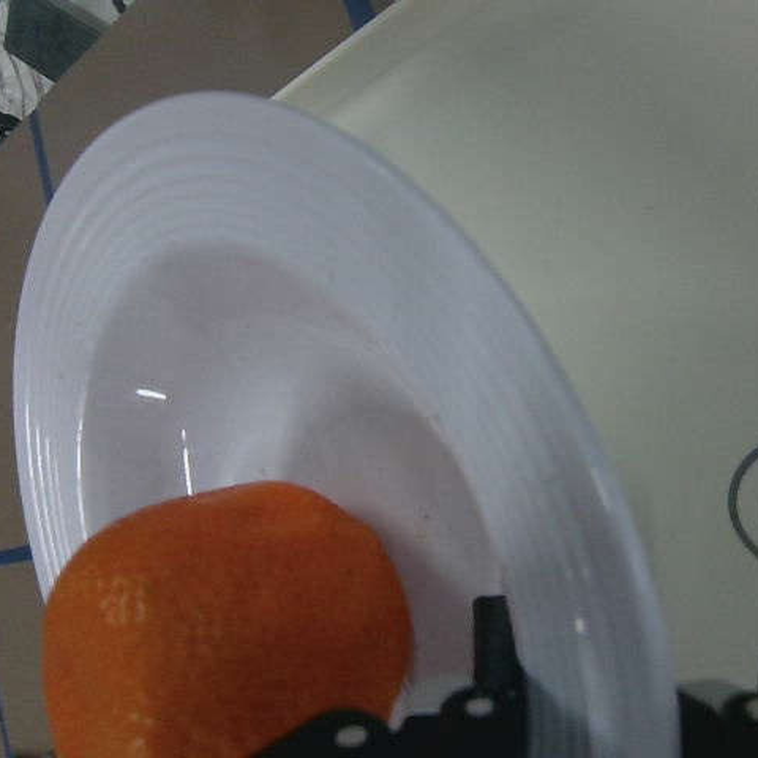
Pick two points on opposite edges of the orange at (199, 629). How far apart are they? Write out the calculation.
Actual size ≈ 7.9 cm
Edges: (42, 661), (403, 589)
Apparent size = √((403 - 42)² + (661 - 589)²) = 368 px
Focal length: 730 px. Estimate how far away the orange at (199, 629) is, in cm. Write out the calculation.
Depth = focal length × actual size / apparent size = 730 × 7.9 / 368 = 15.7 cm
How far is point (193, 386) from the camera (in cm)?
20.3
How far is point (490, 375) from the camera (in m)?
0.13
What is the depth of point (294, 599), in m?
0.16
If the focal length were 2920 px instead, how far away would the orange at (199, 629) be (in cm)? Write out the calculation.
Depth = focal length × actual size / apparent size = 2920 × 7.9 / 368 = 62.7 cm
